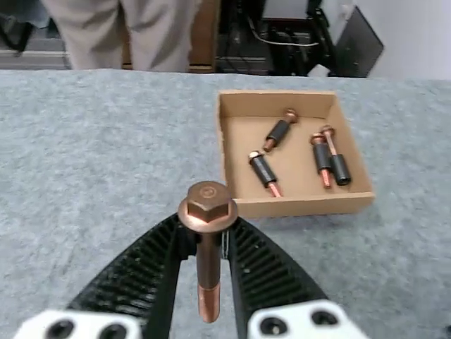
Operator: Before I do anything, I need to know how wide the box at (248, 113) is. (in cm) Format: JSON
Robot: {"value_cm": 15.0}
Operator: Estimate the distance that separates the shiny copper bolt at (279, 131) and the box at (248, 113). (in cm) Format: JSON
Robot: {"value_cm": 4.7}
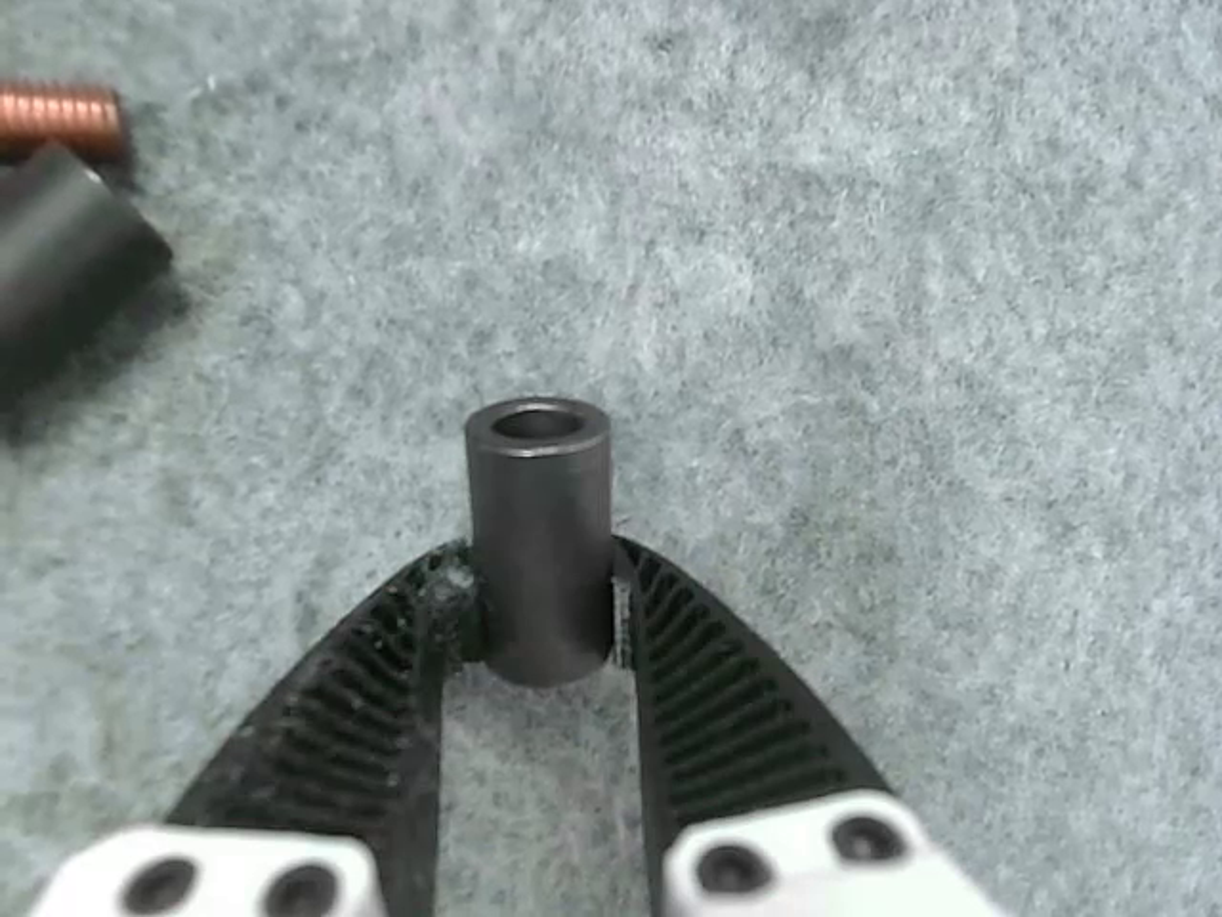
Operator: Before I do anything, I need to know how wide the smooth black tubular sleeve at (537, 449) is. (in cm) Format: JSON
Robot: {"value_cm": 1.8}
